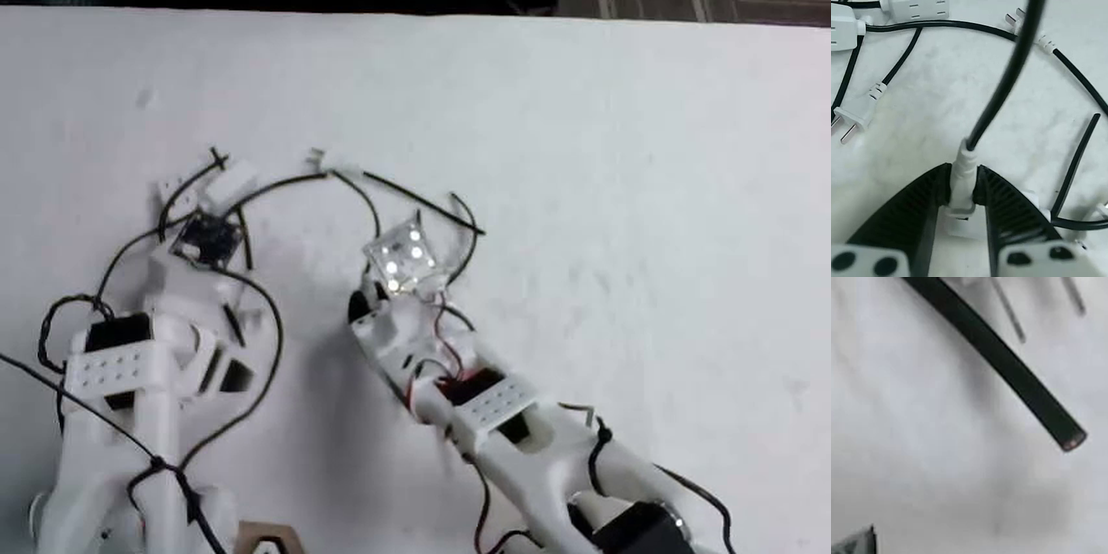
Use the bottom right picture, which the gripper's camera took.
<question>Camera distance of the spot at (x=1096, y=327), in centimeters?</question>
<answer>13.5cm.</answer>
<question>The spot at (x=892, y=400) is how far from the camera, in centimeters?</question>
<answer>14.0cm.</answer>
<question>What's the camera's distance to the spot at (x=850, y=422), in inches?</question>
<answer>5.6in.</answer>
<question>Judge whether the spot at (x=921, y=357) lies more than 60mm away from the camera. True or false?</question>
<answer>True.</answer>
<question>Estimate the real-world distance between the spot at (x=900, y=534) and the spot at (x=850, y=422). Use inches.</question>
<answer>1.1in.</answer>
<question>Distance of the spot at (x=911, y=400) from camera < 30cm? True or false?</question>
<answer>True.</answer>
